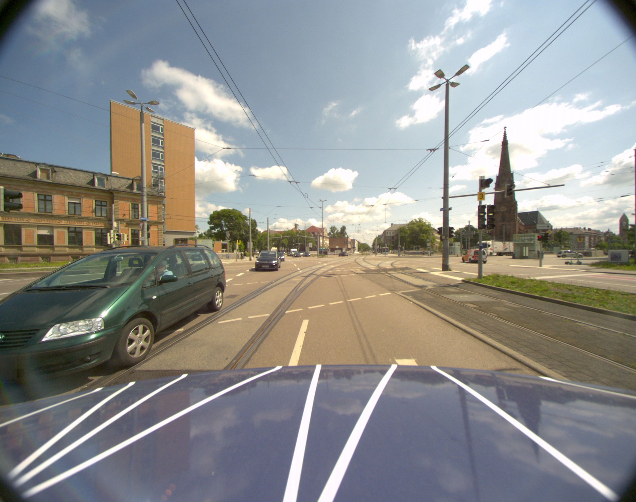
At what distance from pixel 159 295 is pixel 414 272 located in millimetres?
17009

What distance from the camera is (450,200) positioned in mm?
15846

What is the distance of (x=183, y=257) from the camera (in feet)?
15.8

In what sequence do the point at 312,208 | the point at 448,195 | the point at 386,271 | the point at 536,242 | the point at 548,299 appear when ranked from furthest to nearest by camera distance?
the point at 536,242
the point at 312,208
the point at 386,271
the point at 448,195
the point at 548,299

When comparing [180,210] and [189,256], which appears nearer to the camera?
[189,256]

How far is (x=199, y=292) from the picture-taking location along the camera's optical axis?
4.92 meters

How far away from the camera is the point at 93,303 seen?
296 cm

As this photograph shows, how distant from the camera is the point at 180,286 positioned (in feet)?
14.2

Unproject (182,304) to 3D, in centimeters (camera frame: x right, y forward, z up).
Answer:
(-260, 424, -96)

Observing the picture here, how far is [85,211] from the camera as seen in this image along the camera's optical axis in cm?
3187

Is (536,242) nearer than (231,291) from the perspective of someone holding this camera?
No

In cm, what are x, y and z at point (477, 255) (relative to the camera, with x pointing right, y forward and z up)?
(1963, 2768, -24)

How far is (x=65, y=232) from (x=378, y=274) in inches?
1650

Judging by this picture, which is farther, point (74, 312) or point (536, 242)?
point (536, 242)

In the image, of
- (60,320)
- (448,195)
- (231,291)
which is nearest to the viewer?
(60,320)

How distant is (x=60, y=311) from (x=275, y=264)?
1460 cm

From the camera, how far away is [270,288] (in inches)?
409

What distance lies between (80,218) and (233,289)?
122 feet

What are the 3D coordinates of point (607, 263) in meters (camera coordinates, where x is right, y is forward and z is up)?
(26.88, 20.86, -0.91)

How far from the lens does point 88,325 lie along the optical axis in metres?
2.67

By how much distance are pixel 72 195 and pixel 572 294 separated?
163 ft

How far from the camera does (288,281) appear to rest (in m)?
12.4

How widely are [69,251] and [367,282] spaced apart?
4167 centimetres
